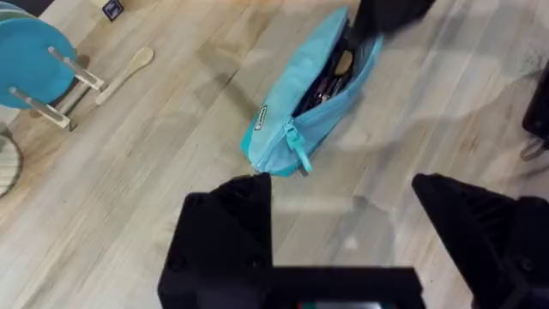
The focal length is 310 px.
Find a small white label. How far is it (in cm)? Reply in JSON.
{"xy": [260, 121], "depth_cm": 38.2}
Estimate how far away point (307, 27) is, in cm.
47.2
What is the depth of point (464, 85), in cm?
44.4
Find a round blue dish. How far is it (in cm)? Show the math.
Location: (33, 72)
Edge pixels: (38, 20), (38, 100)
Size in pixels = 100 - 20 = 80 px
Real size: about 10.4 cm
Depth = focal length * real size / size in pixels = 310 * 10.4 / 80 = 40.3 cm
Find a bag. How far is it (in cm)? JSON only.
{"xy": [285, 136], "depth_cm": 33.6}
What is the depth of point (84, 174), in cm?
41.8
